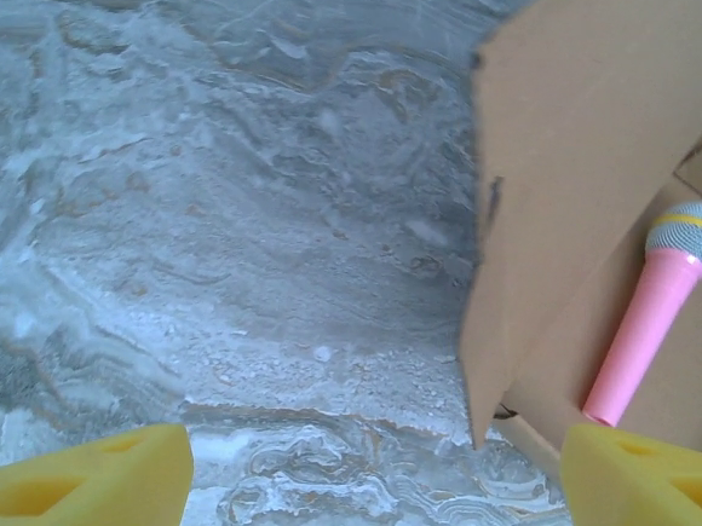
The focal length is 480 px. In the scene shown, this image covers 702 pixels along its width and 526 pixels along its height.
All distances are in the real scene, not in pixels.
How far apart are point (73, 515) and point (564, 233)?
212 mm

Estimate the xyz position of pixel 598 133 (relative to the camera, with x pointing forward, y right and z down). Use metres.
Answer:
(0.184, 0.098, -0.051)

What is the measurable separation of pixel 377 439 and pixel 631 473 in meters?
0.24

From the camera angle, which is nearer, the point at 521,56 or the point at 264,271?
the point at 521,56

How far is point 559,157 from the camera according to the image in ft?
0.54

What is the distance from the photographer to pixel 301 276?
31.9 centimetres

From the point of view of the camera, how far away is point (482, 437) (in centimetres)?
22.6

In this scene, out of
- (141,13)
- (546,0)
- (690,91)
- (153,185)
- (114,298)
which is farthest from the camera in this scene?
(141,13)

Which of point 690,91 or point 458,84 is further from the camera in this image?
point 458,84

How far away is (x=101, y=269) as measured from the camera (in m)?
0.30

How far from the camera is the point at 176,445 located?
0.09 m

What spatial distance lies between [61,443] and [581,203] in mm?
303

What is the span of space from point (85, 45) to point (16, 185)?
0.379 ft

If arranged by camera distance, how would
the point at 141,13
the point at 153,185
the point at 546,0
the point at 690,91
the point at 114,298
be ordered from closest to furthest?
the point at 546,0, the point at 690,91, the point at 114,298, the point at 153,185, the point at 141,13

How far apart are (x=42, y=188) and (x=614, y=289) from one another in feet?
1.33

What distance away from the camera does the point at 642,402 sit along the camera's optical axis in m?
0.33

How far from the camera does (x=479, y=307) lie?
0.16 m

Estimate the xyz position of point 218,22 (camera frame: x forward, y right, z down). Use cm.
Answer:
(37.1, -10.2, -18.5)

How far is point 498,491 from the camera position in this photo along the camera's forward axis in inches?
11.58

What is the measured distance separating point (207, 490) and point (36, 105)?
27.6 cm

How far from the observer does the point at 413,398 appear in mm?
305

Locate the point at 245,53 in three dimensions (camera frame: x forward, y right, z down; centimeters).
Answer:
(36.5, -8.0, -15.9)
